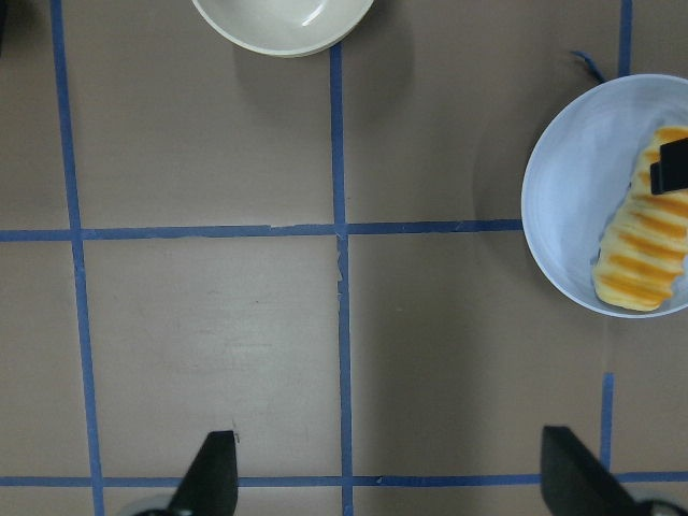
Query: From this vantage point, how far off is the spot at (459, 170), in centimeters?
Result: Its depth is about 43.7 cm.
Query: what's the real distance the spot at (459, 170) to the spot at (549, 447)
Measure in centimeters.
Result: Somewhere around 32.7 cm.
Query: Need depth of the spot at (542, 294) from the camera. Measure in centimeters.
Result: I'd say 44.9 cm.
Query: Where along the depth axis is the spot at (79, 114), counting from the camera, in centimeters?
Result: The camera is 43.9 cm from the spot at (79, 114).
